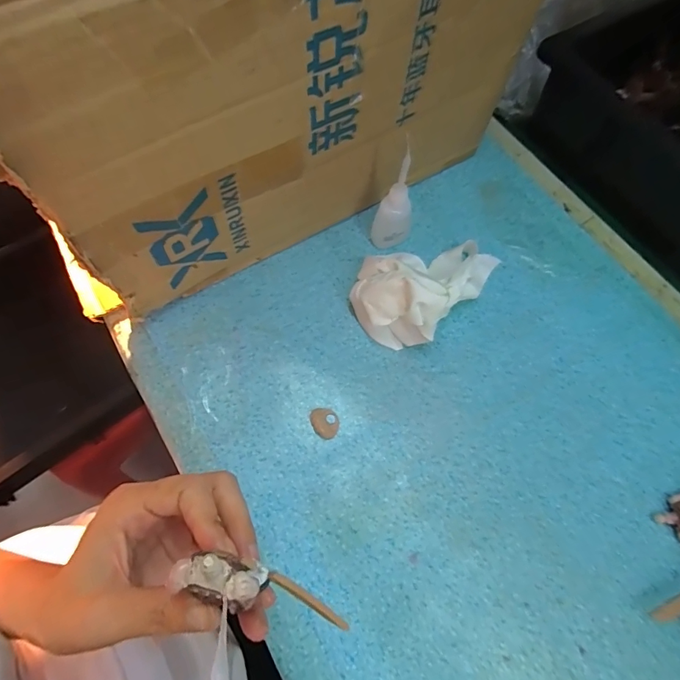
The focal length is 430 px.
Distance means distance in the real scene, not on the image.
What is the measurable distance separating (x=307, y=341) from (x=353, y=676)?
0.229 meters

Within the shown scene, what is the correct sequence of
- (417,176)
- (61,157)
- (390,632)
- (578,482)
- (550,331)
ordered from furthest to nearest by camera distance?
(417,176), (550,331), (578,482), (390,632), (61,157)

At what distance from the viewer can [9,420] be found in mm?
631

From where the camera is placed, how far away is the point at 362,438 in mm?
325

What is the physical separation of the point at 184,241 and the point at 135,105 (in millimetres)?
108

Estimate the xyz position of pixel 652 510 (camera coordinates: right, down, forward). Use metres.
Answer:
(0.227, 0.124, 0.310)

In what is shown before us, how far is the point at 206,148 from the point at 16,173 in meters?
0.093

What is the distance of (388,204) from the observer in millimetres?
348

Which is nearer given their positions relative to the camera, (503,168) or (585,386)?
(585,386)

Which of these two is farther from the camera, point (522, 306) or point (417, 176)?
point (417, 176)

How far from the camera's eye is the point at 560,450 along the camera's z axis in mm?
325

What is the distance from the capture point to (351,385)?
1.110 feet

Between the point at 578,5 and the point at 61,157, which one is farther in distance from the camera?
the point at 578,5

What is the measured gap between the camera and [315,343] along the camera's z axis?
1.157 feet

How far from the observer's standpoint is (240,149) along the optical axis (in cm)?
25.7

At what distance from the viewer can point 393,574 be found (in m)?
0.290

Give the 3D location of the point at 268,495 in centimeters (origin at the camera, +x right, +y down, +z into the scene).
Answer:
(-5.1, 11.2, 30.7)

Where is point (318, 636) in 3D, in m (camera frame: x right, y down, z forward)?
(-0.014, 0.193, 0.278)

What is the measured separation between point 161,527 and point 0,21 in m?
0.216

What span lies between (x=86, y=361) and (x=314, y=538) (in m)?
0.542

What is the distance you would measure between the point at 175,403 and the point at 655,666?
0.370 metres

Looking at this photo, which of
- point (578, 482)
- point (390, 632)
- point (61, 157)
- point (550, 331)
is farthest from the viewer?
point (550, 331)

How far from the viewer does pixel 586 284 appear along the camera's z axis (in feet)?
1.243
